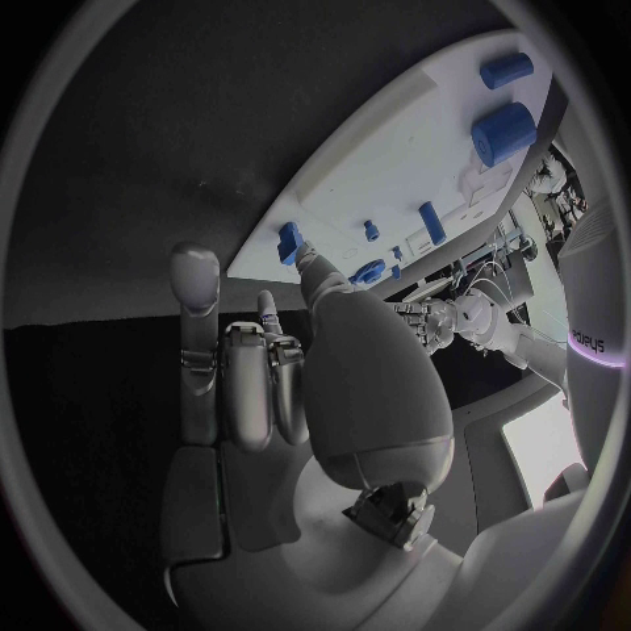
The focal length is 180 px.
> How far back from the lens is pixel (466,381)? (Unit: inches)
about 80.1 inches
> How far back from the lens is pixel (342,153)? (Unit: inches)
about 3.5 inches
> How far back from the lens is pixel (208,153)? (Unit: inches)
about 3.0 inches
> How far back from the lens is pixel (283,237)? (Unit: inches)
about 5.7 inches
